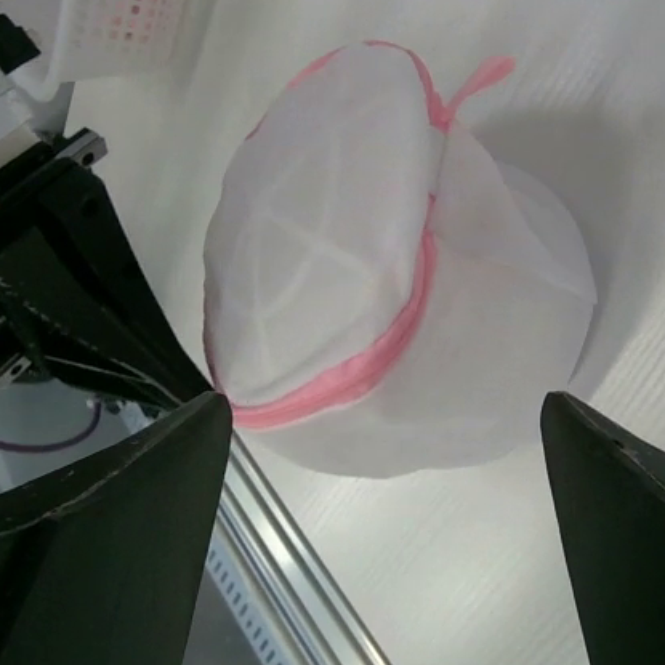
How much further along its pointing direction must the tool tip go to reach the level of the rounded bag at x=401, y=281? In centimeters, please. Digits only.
4.5
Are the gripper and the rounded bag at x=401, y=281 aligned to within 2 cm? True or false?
true
